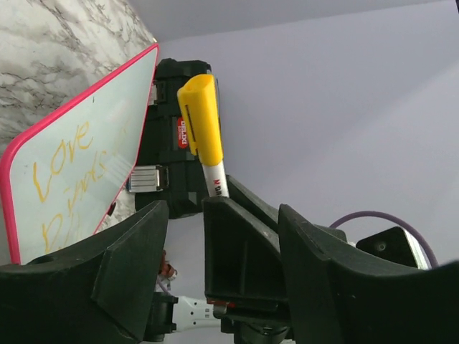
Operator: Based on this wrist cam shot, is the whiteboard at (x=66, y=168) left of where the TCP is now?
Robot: yep
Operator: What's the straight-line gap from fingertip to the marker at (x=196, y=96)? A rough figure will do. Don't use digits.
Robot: seven centimetres
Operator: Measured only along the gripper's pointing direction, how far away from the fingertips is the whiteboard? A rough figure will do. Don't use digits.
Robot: twelve centimetres
